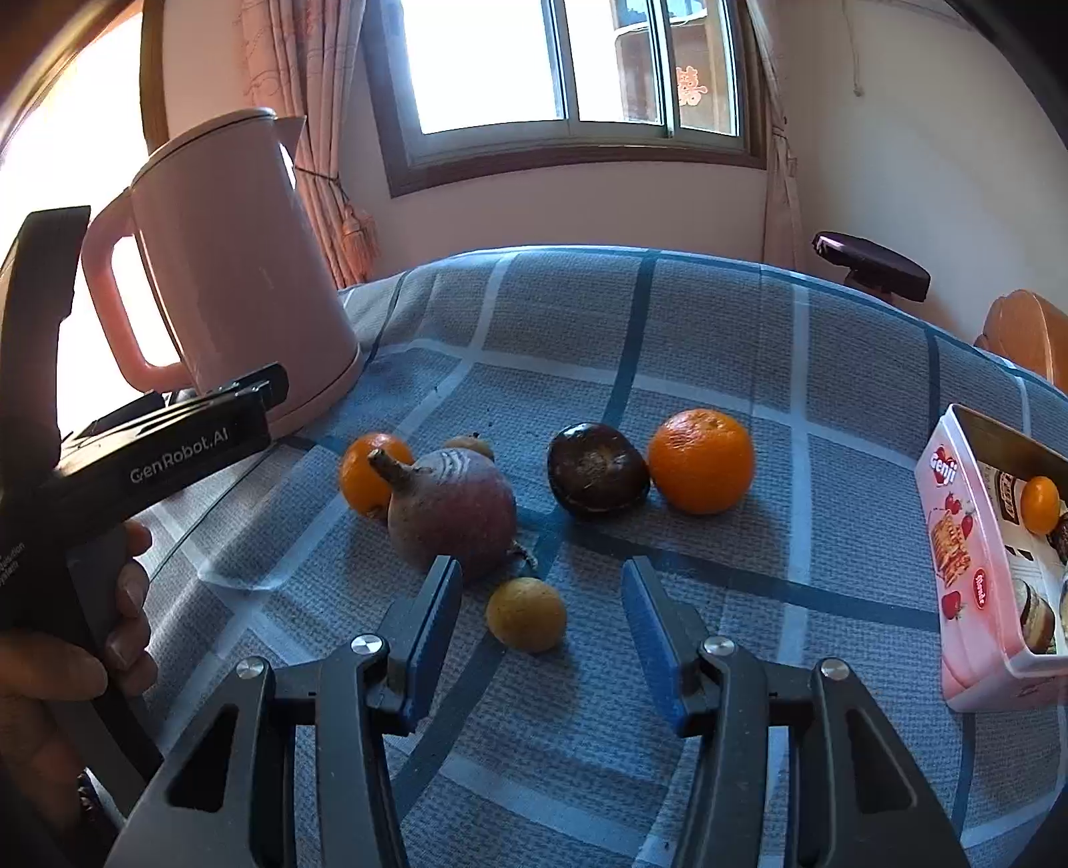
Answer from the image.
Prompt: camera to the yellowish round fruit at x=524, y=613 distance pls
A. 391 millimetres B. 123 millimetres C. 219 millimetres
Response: B. 123 millimetres

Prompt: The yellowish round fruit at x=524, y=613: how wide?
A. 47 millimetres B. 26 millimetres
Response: B. 26 millimetres

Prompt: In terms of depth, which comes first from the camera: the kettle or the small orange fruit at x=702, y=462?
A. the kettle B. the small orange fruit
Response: B. the small orange fruit

